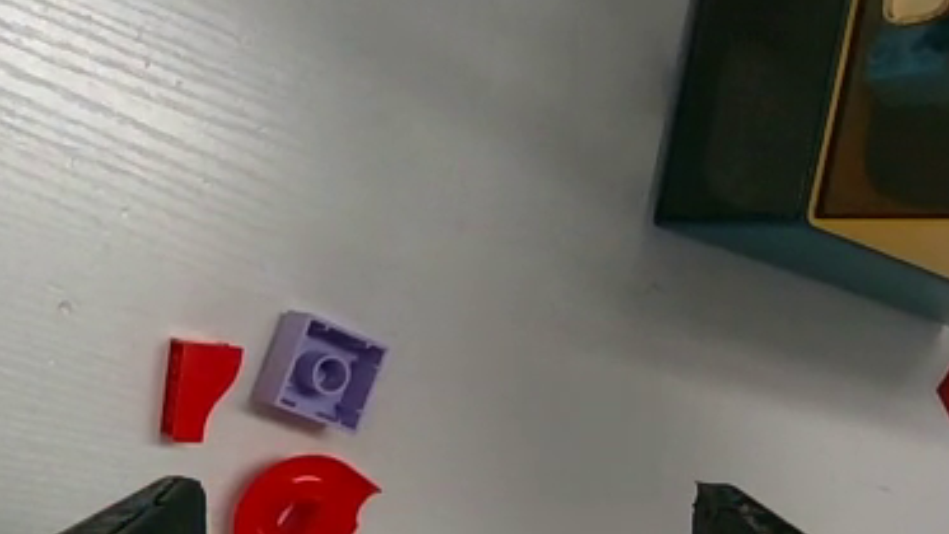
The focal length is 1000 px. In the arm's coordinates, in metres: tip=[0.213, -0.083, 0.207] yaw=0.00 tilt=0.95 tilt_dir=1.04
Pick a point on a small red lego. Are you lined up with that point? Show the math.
Small red lego: pixel (197, 385)
Going straight down, the gripper lands at: (100, 387)
Offset right in the picture ~ 0.025 m
Offset up in the picture ~ 0.000 m
Picture right, in the arm's axes = (cos(yaw), sin(yaw)) = (cos(0.00), sin(0.00)) = (1.000, 0.000)
Picture up, in the arm's axes = (-sin(yaw), cos(yaw)) = (0.000, 1.000)
Move = offset right * picture right + offset up * picture up = 0.025 * (1.000, 0.000) + 0.000 * (0.000, 1.000) = (0.025, 0.000) m
Goal = tip + move = (0.213, -0.083) + (0.025, 0.000) = (0.238, -0.083) m
Distance to move = sqrt(0.025**2 + 0.000**2) = 0.025 m
Lined up (within 0.02 m)? 0.025 >= 0.02, so no
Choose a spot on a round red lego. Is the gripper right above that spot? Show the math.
Round red lego: pixel (298, 517)
Going straight down, the gripper lands at: (100, 387)
Offset right in the picture ~ 0.061 m
Offset up in the picture ~ -0.047 m
Picture right, in the arm's axes = (cos(yaw), sin(yaw)) = (cos(0.00), sin(0.00)) = (1.000, 0.000)
Picture up, in the arm's axes = (-sin(yaw), cos(yaw)) = (0.000, 1.000)
Move = offset right * picture right + offset up * picture up = 0.061 * (1.000, 0.000) + (-0.047) * (0.000, 1.000) = (0.061, -0.047) m
Goal = tip + move = (0.213, -0.083) + (0.061, -0.047) = (0.274, -0.130) m
Distance to move = sqrt(0.061**2 + (-0.047)**2) = 0.077 m
Lined up (within 0.02 m)? 0.077 >= 0.02, so no
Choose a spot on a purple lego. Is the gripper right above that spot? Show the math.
Purple lego: pixel (319, 372)
Going straight down, the gripper lands at: (100, 387)
Offset right in the picture ~ 0.069 m
Offset up in the picture ~ 0.002 m
Picture right, in the arm's axes = (cos(yaw), sin(yaw)) = (cos(0.00), sin(0.00)) = (1.000, 0.000)
Picture up, in the arm's axes = (-sin(yaw), cos(yaw)) = (0.000, 1.000)
Move = offset right * picture right + offset up * picture up = 0.069 * (1.000, 0.000) + 0.002 * (0.000, 1.000) = (0.069, 0.002) m
Goal = tip + move = (0.213, -0.083) + (0.069, 0.002) = (0.282, -0.081) m
Distance to move = sqrt(0.069**2 + 0.002**2) = 0.069 m
Lined up (within 0.02 m)? 0.069 >= 0.02, so no
